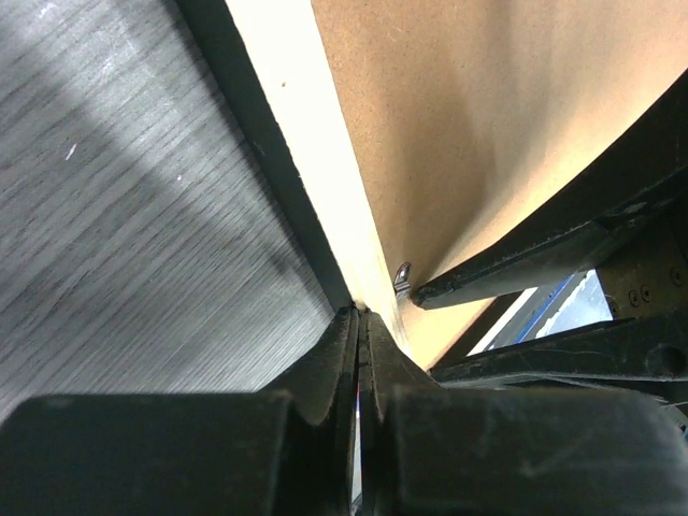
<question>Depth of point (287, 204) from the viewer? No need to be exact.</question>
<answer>about 12 cm</answer>
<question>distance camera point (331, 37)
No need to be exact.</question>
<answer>about 10 cm</answer>
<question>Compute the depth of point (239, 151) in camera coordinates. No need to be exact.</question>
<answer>about 11 cm</answer>
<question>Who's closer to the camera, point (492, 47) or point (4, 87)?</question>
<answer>point (4, 87)</answer>
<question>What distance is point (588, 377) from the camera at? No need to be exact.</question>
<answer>about 13 cm</answer>
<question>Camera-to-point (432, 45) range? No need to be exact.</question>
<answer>about 12 cm</answer>
